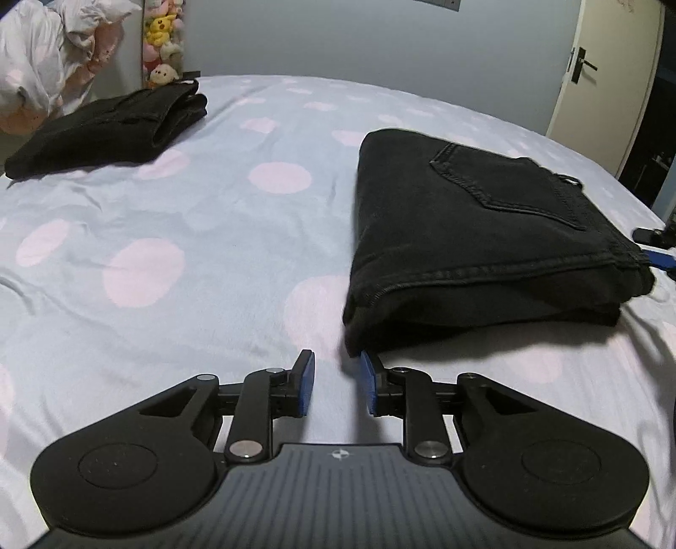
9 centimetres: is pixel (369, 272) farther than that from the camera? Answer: yes
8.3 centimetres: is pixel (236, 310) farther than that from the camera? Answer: yes
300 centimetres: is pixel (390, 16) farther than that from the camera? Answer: no
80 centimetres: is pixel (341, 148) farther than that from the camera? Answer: no
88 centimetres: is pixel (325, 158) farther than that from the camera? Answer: no
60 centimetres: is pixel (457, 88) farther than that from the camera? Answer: yes
